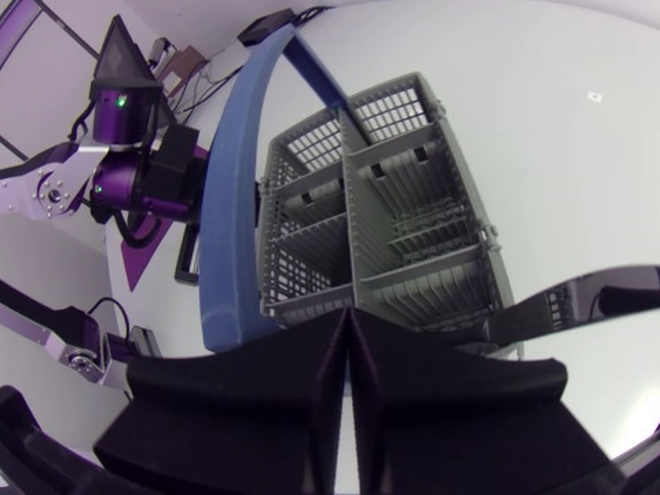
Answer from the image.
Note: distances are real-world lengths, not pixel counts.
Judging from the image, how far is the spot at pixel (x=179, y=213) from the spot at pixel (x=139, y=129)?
Around 81 millimeters, point to point.
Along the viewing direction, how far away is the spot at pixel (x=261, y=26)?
The depth is 800 millimeters.
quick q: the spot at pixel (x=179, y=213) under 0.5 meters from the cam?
yes
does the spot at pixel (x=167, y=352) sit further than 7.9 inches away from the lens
yes
